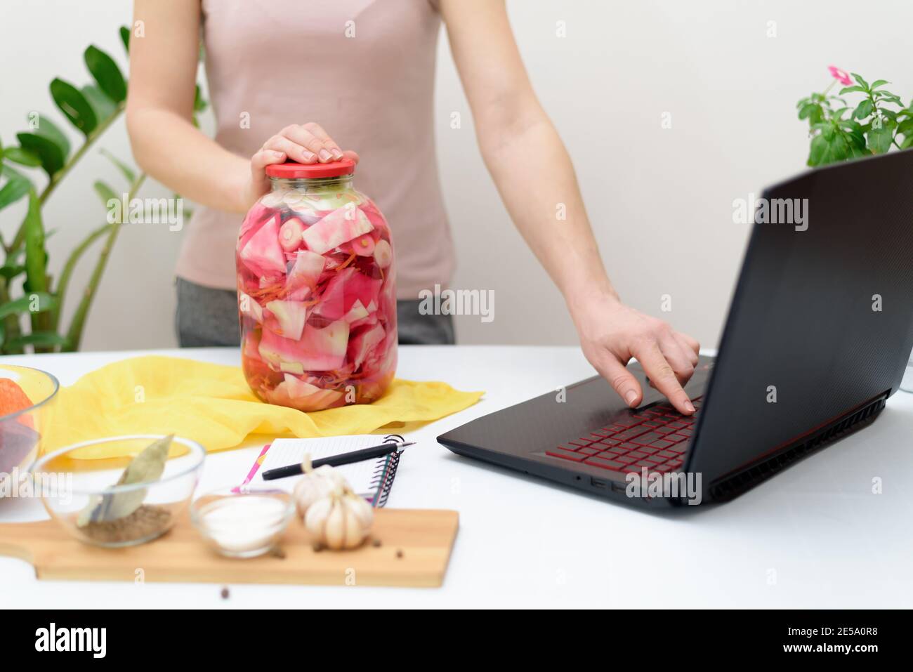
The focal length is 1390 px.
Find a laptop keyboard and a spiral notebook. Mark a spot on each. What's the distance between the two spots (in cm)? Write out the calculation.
Laptop keyboard: at (635, 441), depth ≈ 125.1 cm
Spiral notebook: at (329, 446), depth ≈ 128.0 cm
Offset across the image ≈ 27.8 cm
Depth offset = 128.0 − 125.1 = 2.9 cm
Total distance = √(offset across the image² + depth offset²) = √(27.8² + 2.9²) = 28.0 cm
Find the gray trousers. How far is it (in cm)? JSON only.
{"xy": [224, 327], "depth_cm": 179.4}
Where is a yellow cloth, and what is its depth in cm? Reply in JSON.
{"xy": [216, 406], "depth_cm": 134.0}
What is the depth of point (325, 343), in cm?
131.0
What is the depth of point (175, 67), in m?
1.648
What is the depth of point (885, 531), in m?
1.138
